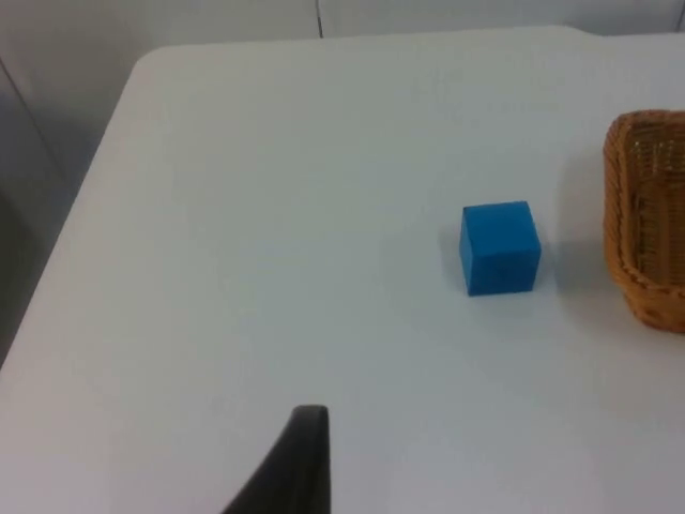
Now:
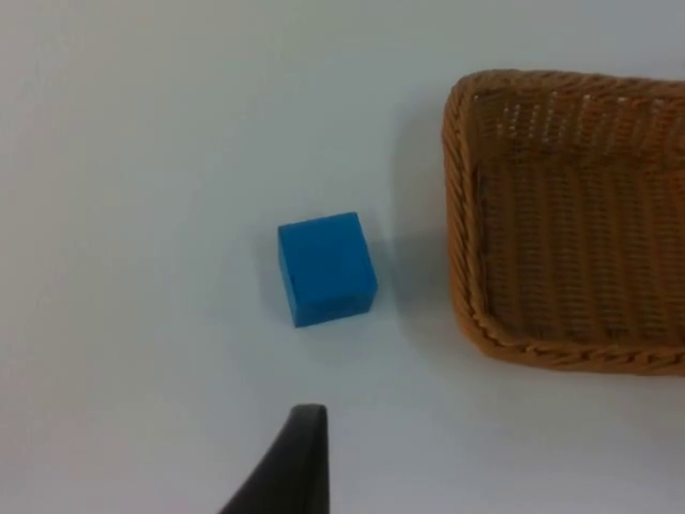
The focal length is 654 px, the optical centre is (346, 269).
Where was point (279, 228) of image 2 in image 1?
[464, 208]
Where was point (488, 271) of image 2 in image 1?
[643, 265]
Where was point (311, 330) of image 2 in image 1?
[482, 300]
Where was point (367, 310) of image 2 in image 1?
[531, 289]
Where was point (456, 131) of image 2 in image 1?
[615, 146]
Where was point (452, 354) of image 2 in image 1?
[607, 327]
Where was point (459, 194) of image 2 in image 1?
[615, 187]
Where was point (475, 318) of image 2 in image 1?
[625, 268]
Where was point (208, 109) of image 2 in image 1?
[412, 151]
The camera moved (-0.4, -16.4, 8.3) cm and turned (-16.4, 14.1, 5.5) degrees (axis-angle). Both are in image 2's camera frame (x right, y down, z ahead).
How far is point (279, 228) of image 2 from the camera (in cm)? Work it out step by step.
In image 1: (464, 208)
Lens distortion: small
Without the rotation = (464, 208) rotated by (16.4, -14.1, -5.5) degrees = (287, 6)
Parallax in y = 6 - 228 = -222 px
Pixels from centre = 6 - 269 = -263 px
Depth = (focal length · move down - pixels from centre · move ahead) / parallax = (654 · (-16.4) - (-263) · 8.3) / (-222) = (-10725.6 - (-2182.9)) / (-222) = -8542.7 / (-222) = 38.5 cm
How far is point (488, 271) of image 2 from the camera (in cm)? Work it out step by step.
In image 1: (643, 265)
Lens distortion: small
Without the rotation = (643, 265) rotated by (16.4, -14.1, -5.5) degrees = (463, 59)
Parallax in y = 59 - 271 = -212 px
Pixels from centre = 59 - 269 = -210 px
Depth = (focal length · move down - pixels from centre · move ahead) / parallax = (654 · (-16.4) - (-210) · 8.3) / (-212) = (-10725.6 - (-1743)) / (-212) = -8982.6 / (-212) = 42.4 cm
